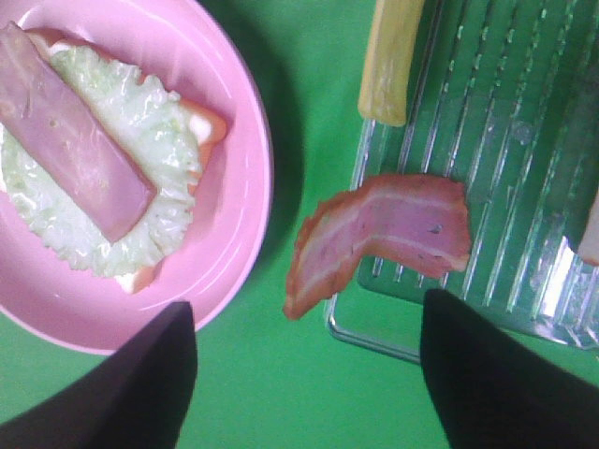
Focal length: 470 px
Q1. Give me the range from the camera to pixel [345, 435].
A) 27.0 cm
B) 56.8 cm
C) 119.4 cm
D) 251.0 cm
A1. A

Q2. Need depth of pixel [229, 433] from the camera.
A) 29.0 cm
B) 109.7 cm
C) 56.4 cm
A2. A

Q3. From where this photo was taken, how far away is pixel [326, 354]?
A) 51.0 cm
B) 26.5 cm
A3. B

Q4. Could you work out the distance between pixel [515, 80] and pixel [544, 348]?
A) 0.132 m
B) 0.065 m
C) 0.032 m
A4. A

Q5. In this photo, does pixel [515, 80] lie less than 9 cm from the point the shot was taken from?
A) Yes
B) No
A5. B

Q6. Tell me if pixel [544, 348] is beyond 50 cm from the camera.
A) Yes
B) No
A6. B

